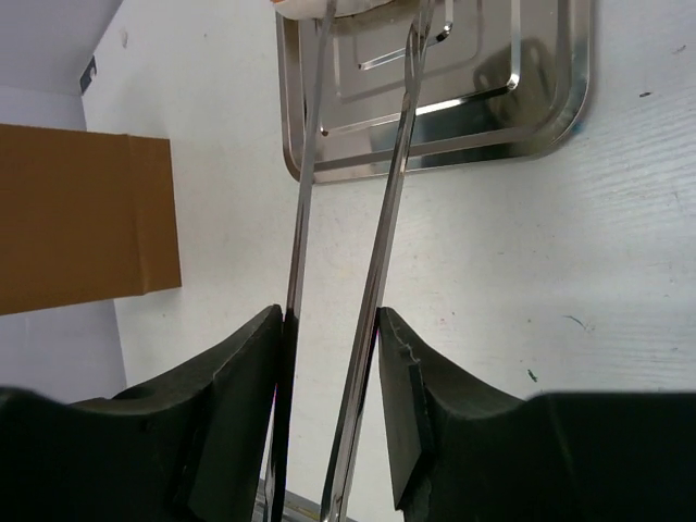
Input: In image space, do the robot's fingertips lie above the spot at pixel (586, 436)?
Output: Yes.
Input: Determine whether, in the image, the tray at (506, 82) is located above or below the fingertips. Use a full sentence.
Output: The tray at (506, 82) appears above the fingertips in the image.
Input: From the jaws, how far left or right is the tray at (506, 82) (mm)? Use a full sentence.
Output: Lining my fingers up with the tray at (506, 82) takes a sideways move of 100 mm to the right.
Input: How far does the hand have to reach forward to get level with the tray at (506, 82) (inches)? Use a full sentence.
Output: In the gripper's forward direction, the gap from the tips to the tray at (506, 82) measures 6.5 in.
